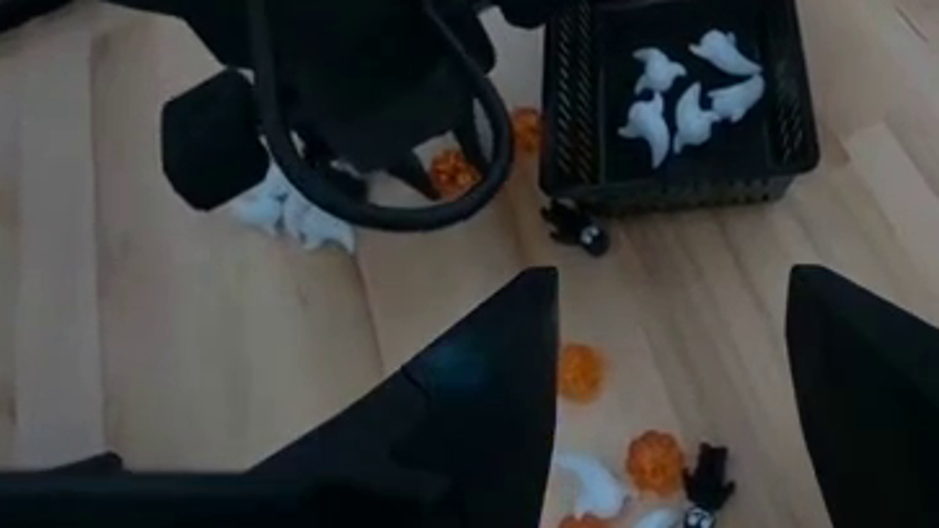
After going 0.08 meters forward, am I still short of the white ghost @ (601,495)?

Yes

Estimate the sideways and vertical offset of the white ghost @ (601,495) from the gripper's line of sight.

0.010 meters to the left, 0.182 meters down

